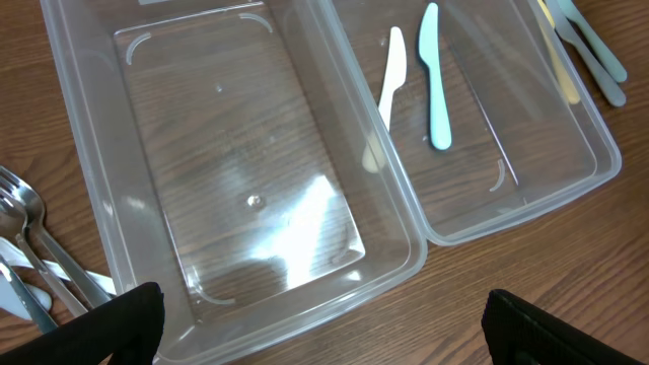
end effector to the white knife at pixel 388,82 axial ... 11.5 in
approach-axis distance from the gripper tips to the light blue knife at pixel 434,82 ... 11.9 in
tool-frame planar TCP move to the white knife at pixel 388,82 ... 2.6 in right; 0.6 in up
